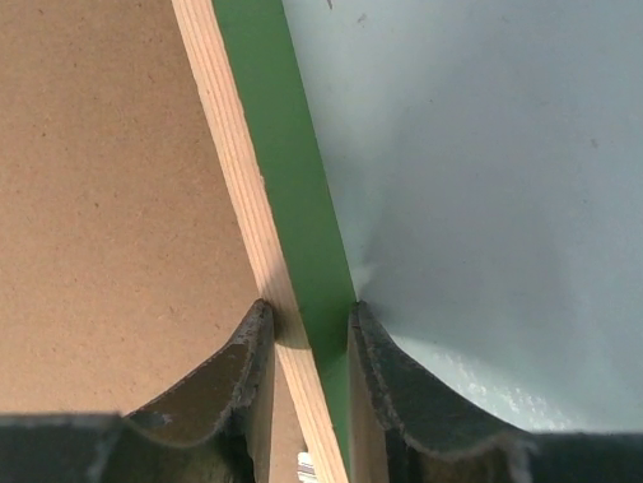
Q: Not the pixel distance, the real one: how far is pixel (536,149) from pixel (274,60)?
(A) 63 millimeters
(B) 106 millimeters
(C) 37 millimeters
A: (A) 63 millimeters
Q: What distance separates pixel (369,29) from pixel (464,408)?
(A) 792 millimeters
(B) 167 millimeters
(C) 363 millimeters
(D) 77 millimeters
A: (D) 77 millimeters
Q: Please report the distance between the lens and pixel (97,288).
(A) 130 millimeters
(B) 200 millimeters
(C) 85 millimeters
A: (B) 200 millimeters
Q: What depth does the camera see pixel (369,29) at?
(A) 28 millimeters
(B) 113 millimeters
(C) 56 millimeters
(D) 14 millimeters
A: (B) 113 millimeters
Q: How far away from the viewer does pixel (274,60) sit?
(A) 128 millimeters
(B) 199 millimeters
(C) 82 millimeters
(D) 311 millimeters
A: (A) 128 millimeters
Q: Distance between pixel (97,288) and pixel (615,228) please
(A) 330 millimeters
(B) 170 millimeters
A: (B) 170 millimeters
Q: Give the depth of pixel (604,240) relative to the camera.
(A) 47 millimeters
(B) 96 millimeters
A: (B) 96 millimeters
